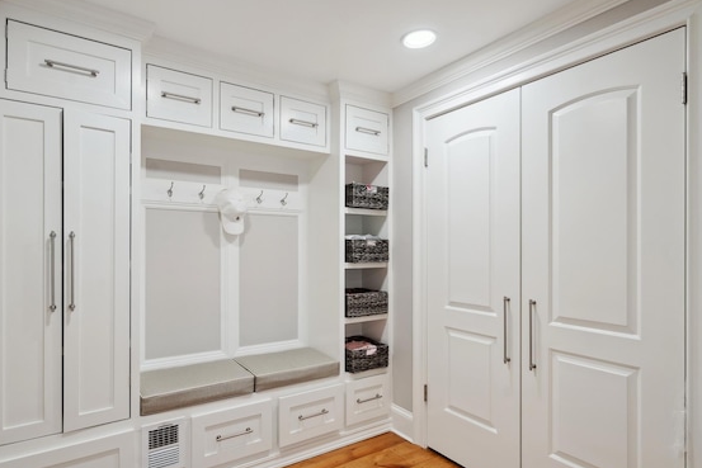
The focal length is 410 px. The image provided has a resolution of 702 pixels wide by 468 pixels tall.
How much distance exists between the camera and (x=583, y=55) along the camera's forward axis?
1.92m

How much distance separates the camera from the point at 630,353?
176 cm

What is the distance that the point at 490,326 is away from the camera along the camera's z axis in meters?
2.29

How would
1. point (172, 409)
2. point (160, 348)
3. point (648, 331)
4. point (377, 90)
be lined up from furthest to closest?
1. point (377, 90)
2. point (160, 348)
3. point (172, 409)
4. point (648, 331)

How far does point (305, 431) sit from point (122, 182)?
178 centimetres

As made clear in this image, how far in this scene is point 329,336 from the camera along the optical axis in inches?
110

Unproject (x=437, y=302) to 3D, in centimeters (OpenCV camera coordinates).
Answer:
(54, 43, 260)

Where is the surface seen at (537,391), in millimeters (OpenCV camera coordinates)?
(923, 785, 2076)

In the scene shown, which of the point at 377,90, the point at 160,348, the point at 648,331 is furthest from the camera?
the point at 377,90

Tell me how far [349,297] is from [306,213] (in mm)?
730

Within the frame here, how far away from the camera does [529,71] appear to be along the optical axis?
213 cm

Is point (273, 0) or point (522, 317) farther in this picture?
point (522, 317)

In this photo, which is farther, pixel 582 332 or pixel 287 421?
pixel 287 421

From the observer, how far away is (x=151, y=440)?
199cm

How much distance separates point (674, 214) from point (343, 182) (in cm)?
172

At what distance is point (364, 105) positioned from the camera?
2861mm

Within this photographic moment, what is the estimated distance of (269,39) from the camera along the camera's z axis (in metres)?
2.16

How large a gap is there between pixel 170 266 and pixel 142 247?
0.65ft

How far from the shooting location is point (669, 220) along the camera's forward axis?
1654 mm

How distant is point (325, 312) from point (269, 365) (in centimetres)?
54

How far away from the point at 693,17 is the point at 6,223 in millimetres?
2809

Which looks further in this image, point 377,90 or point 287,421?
point 377,90

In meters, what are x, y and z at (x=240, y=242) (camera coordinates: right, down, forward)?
(-0.76, 0.06, 2.75)
